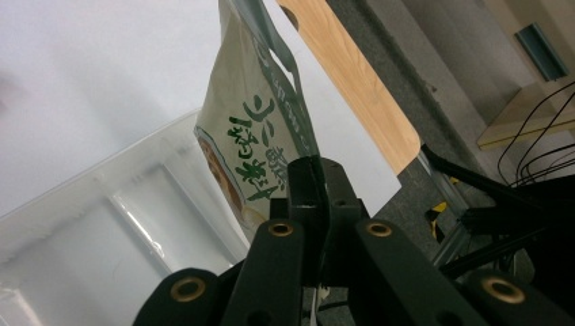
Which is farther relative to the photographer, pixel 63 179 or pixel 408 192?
pixel 408 192

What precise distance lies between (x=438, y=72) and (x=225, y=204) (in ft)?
4.533

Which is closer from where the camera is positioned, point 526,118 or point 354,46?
point 354,46

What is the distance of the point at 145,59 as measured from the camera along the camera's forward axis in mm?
278

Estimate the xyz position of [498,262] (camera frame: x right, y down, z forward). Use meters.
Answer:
(0.855, 0.400, 1.177)

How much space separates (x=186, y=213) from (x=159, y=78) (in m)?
0.131

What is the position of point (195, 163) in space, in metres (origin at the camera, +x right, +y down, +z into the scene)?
(-0.084, 0.000, 0.274)

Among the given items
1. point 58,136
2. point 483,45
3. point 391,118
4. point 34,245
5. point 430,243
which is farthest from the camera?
point 483,45

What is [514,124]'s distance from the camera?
122.9cm

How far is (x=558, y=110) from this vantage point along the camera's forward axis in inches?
40.44

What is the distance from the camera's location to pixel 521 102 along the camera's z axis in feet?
4.502

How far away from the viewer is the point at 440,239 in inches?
45.39

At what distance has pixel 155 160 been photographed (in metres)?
0.261

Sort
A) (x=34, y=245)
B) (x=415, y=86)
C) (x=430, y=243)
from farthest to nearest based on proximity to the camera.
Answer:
(x=415, y=86) → (x=430, y=243) → (x=34, y=245)

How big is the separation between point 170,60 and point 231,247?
18.9 cm

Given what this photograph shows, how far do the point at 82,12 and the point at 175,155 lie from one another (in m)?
0.155

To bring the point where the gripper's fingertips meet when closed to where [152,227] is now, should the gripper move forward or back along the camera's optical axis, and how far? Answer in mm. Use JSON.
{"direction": "forward", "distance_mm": 137}

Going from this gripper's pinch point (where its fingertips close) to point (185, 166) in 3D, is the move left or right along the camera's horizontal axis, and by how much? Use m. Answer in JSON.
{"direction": "left", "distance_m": 0.102}

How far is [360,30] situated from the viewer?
122.4 cm

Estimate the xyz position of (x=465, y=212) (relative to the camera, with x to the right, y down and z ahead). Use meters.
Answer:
(0.735, 0.200, 1.198)

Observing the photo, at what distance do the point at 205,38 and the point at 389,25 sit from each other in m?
1.223

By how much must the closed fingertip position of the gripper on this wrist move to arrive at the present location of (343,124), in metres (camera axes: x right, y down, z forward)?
(0.058, -0.054, 0.233)

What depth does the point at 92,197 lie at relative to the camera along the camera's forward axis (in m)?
0.238

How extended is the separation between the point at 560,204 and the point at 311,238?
1110 millimetres

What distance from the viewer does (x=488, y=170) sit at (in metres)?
1.321

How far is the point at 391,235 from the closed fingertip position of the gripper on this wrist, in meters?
0.046

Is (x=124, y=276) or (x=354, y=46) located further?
(x=354, y=46)
